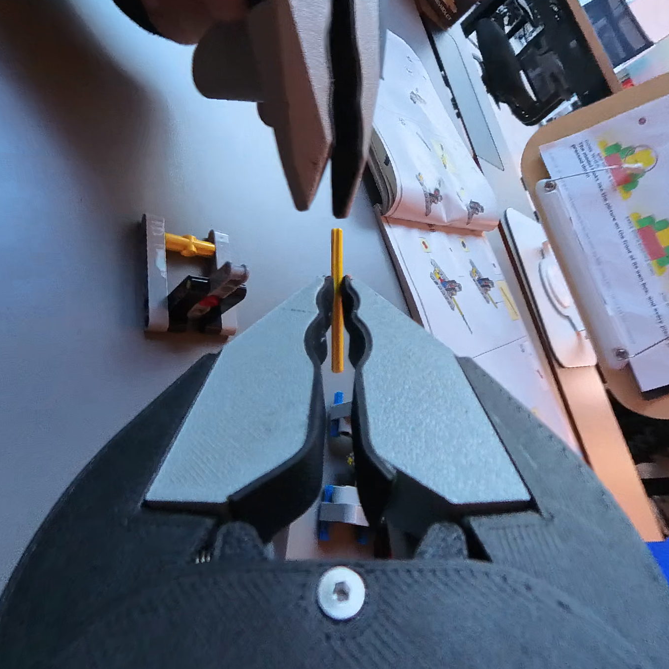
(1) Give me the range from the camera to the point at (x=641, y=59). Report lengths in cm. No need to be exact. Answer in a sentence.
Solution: Relative to the camera, the point at (x=641, y=59) sits at a depth of 364 cm.
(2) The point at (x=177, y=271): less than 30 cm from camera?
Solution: yes
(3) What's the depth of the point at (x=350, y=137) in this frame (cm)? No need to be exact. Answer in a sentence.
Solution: The z-distance from the camera to the point at (x=350, y=137) is 16 cm.
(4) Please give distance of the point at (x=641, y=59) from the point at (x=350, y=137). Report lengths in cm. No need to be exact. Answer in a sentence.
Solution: Measured point to point, the point at (x=641, y=59) and the point at (x=350, y=137) are 519 cm apart.
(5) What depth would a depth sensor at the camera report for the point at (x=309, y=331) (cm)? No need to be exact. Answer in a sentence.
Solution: The z-distance from the camera to the point at (x=309, y=331) is 10 cm.
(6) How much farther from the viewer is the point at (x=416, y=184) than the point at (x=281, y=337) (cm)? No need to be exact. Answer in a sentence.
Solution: The point at (x=416, y=184) sits deeper in the scene than the point at (x=281, y=337), by 22 cm.
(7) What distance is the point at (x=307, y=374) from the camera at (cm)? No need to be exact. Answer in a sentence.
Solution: The distance between the lens and the point at (x=307, y=374) is 9 cm.
